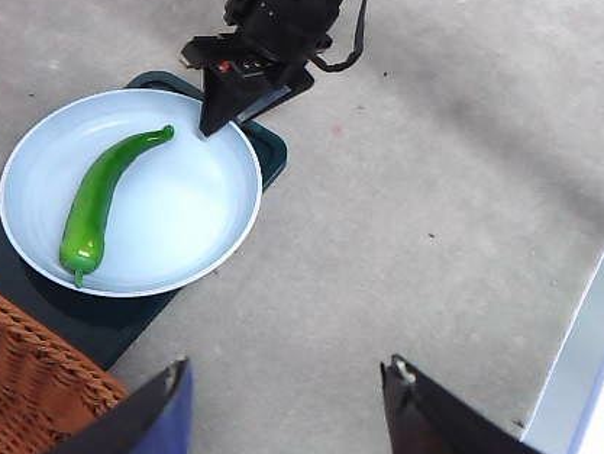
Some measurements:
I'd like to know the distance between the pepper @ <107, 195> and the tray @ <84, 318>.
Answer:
Around 10.1 centimeters
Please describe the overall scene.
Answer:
A long green pepper lies in a pale, round dish that rests on a dark tray atop a grey surface. A black mechanical device reaches over the edge of the dish from the top of the view, while part of a brown woven basket appears at the lower left. Two dark gripper fingers are visible along the bottom edge.
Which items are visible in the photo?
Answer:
A green pepper, a pale blue round dish, a dark tray, part of a brown woven basket, and black robotic gripper parts are visible on a grey surface.
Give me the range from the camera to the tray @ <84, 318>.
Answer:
Around 47.6 centimeters
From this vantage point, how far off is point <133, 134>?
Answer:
Around 57.1 centimeters
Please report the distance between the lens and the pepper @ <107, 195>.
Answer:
Around 51.7 centimeters
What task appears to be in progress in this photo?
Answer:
Handling food on a dish
